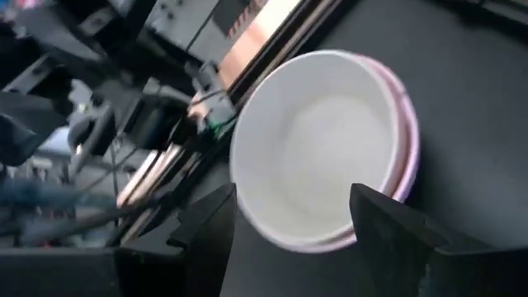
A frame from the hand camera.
how do i move the hand so it points straight at the pink bowl at x=410, y=124, left/right and up/down
9.4 cm right, 0.6 cm up.
Along the approach direction, how far is the pink bowl at x=410, y=124 past the fingertips?
9.1 cm.
